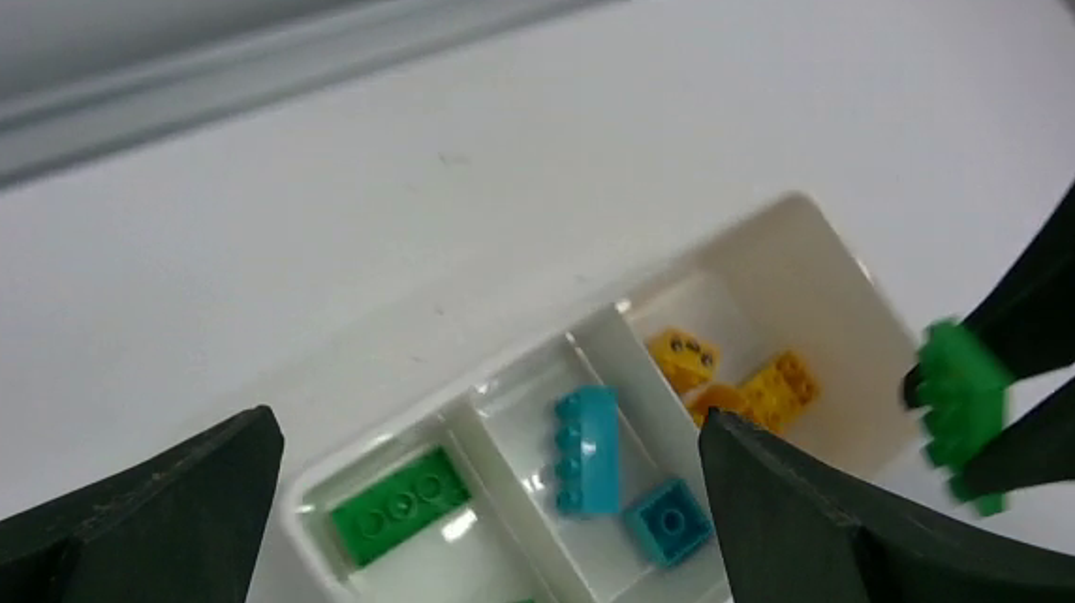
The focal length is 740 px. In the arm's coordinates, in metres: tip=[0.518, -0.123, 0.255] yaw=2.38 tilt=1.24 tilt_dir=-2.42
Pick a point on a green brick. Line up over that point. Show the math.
Green brick: at (386, 515)
Going straight down, the gripper lands at: (390, 530)
Gap right in the picture ≈ -0.003 m
Gap up in the picture ≈ 0.006 m
Picture right, in the arm's axes = (cos(yaw), sin(yaw)) = (cos(2.38), sin(2.38)) = (-0.724, 0.690)
Picture up, in the arm's axes = (-sin(yaw), cos(yaw)) = (-0.690, -0.724)
Move = gap right × picture right + gap up × picture up = -0.003 × (-0.724, 0.690) + 0.006 × (-0.690, -0.724) = (-0.002, -0.006) m
Target = tip + move = (0.518, -0.123) + (-0.002, -0.006) = (0.516, -0.129) m
Length of the move = √((-0.002)² + (-0.006)²) = 0.006 m
Lined up already (within 0.02 m)? 0.006 < 0.02, so yes
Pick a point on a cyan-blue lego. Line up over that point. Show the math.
Cyan-blue lego: at (591, 474)
Going straight down, the gripper lands at: (390, 530)
Gap right in the picture ≈ 0.094 m
Gap up in the picture ≈ 0.026 m
Picture right, in the arm's axes = (cos(yaw), sin(yaw)) = (cos(2.38), sin(2.38)) = (-0.724, 0.690)
Picture up, in the arm's axes = (-sin(yaw), cos(yaw)) = (-0.690, -0.724)
Move = gap right × picture right + gap up × picture up = 0.094 × (-0.724, 0.690) + 0.026 × (-0.690, -0.724) = (-0.086, 0.046) m
Target = tip + move = (0.518, -0.123) + (-0.086, 0.046) = (0.432, -0.077) m
Length of the move = √((-0.086)² + 0.046²) = 0.098 m
Lined up already (within 0.02 m)? 0.098 ≥ 0.02, so no
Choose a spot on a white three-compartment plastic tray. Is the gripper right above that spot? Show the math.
White three-compartment plastic tray: at (778, 284)
Going straight down, the gripper lands at: (390, 530)
Gap right in the picture ≈ 0.209 m
Gap up in the picture ≈ 0.136 m
Picture right, in the arm's axes = (cos(yaw), sin(yaw)) = (cos(2.38), sin(2.38)) = (-0.724, 0.690)
Picture up, in the arm's axes = (-sin(yaw), cos(yaw)) = (-0.690, -0.724)
Move = gap right × picture right + gap up × picture up = 0.209 × (-0.724, 0.690) + 0.136 × (-0.690, -0.724) = (-0.245, 0.046) m
Target = tip + move = (0.518, -0.123) + (-0.245, 0.046) = (0.273, -0.077) m
Length of the move = √((-0.245)² + 0.046²) = 0.249 m
Lined up (within 0.02 m)? 0.249 ≥ 0.02, so no
